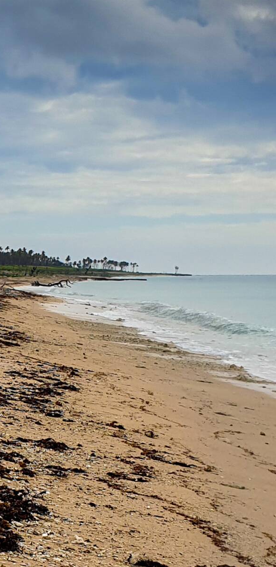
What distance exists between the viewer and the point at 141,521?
18.5 ft

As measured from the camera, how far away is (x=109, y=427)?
30.0ft

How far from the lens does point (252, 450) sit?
31.5ft

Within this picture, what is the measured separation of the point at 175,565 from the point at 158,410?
6433 mm

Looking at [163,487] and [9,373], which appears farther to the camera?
[9,373]

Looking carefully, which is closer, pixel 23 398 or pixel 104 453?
pixel 104 453

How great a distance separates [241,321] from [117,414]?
33548 mm

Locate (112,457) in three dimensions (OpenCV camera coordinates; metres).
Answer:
(-0.31, 2.05, 7.57)

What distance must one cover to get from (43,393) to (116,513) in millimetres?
5205

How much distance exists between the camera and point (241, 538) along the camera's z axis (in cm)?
579

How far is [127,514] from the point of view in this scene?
575 centimetres

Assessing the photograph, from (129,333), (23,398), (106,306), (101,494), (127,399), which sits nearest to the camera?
(101,494)

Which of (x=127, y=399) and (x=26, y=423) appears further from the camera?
(x=127, y=399)

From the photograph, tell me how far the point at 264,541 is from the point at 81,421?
3.91 m

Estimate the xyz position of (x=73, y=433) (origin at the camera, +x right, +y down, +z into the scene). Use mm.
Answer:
(-835, 1942, 8338)

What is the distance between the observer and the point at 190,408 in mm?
12343

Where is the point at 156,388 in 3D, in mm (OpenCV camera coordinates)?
(404, 2291, 14089)

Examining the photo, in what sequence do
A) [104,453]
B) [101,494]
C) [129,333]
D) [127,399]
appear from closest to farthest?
[101,494]
[104,453]
[127,399]
[129,333]

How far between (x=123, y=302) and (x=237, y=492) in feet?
181

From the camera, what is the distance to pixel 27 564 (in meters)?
4.36

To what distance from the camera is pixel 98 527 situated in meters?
5.28

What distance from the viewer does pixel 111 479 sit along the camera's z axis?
668cm

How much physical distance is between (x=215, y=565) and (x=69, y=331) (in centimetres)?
2148
